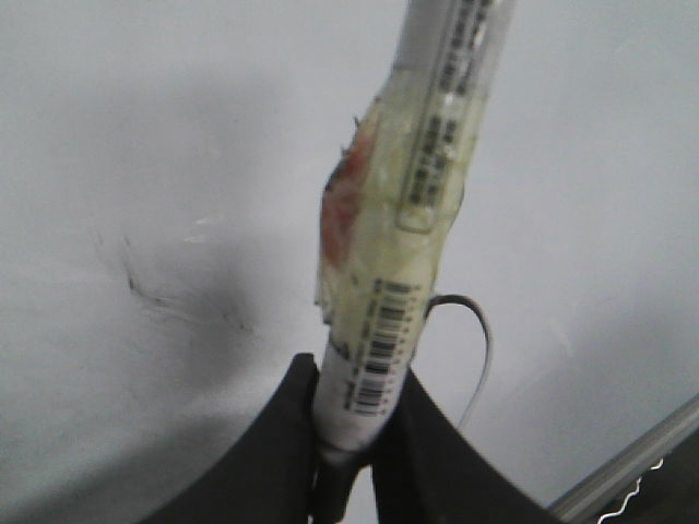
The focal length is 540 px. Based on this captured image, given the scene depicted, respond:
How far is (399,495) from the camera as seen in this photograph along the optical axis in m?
0.079

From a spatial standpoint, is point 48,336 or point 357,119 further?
point 357,119

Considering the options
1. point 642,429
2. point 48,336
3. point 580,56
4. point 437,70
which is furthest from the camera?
point 642,429

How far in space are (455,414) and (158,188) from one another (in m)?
0.140

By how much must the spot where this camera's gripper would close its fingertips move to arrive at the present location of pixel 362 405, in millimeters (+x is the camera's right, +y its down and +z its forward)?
(2, -8, -34)

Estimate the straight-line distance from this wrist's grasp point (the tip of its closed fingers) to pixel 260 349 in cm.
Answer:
4.7

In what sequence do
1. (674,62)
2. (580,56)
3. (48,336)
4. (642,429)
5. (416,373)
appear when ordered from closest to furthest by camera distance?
(48,336) → (416,373) → (580,56) → (674,62) → (642,429)

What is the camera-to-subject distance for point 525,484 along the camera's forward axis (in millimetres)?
239

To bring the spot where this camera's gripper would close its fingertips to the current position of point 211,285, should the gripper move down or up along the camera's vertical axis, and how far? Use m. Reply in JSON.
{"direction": "up", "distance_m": 0.021}

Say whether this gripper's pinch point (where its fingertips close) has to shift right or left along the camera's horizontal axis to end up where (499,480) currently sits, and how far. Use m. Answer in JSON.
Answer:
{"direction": "right", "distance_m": 0.020}

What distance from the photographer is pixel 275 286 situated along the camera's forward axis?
0.156 metres

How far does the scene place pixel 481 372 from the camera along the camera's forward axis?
0.213 metres

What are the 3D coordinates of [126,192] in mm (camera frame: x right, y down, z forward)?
(-54, -11, 131)

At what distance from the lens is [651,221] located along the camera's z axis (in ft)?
0.885

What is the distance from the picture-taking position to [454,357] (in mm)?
203

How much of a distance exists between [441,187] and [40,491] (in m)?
0.124

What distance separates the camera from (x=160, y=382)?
0.141 meters

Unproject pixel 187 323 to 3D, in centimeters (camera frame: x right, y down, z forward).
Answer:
(-4.3, 2.2, 14.3)

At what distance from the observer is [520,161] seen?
20.8cm

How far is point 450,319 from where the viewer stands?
199 millimetres

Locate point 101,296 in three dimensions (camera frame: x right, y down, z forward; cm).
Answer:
(-6.0, 1.4, 13.1)

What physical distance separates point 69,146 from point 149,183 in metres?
0.019

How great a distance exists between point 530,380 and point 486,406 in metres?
0.027

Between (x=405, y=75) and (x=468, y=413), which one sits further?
(x=468, y=413)

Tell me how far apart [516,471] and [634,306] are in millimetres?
105

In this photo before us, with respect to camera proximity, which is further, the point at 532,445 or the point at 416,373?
the point at 532,445
